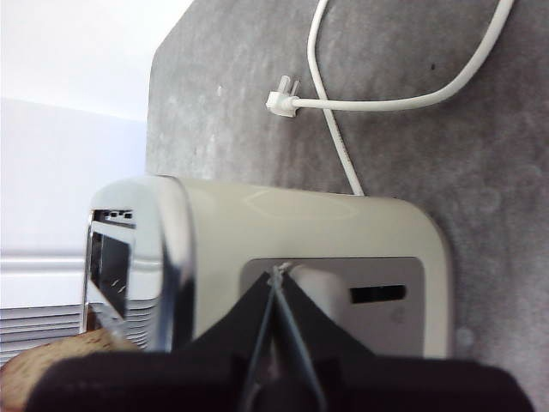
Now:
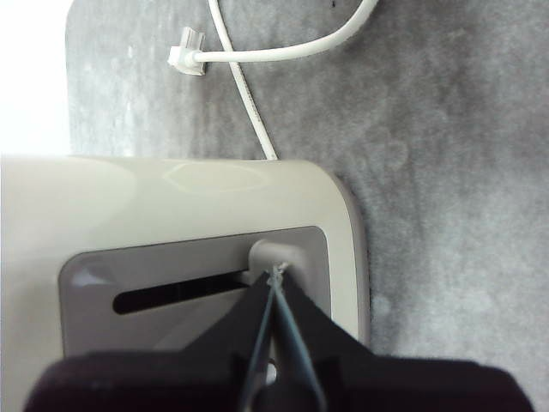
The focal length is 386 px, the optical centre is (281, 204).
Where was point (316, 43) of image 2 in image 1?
[414, 99]
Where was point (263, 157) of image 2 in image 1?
[350, 192]
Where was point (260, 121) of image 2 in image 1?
[349, 161]
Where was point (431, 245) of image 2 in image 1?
[520, 285]
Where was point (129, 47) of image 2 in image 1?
[219, 86]
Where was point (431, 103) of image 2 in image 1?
[526, 159]
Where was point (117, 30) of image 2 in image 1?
[208, 71]
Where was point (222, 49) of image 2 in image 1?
[317, 96]
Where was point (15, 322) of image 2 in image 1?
[212, 302]
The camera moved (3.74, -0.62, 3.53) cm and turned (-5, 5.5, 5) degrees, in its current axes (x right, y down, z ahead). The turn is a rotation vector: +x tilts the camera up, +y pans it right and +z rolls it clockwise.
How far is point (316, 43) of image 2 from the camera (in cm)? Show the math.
In image 1: (414, 99)
Lens distortion: small
With the camera's turn undone = (414, 99) rotated by (5, -5.5, -5) degrees = (366, 56)
Disparity in x = 366 - 316 = 50 px
Pixels from centre = 366 - 281 = 85 px
Depth = (focal length · move right - pixels from centre · move ahead) / disparity = (386 · 3.74 - 85 · 3.53) / 50 = (1443.64 - 300.05) / 50 = 1143.59 / 50 = 22.9 cm
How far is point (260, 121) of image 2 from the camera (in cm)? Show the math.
In image 1: (349, 161)
Lens distortion: small
With the camera's turn undone = (349, 161) rotated by (5, -5.5, -5) degrees = (307, 123)
Disparity in x = 307 - 260 = 47 px
Pixels from centre = 307 - 281 = 26 px
Depth = (focal length · move right - pixels from centre · move ahead) / disparity = (386 · 3.74 - 26 · 3.53) / 47 = (1443.64 - 91.78) / 47 = 1351.86 / 47 = 28.8 cm
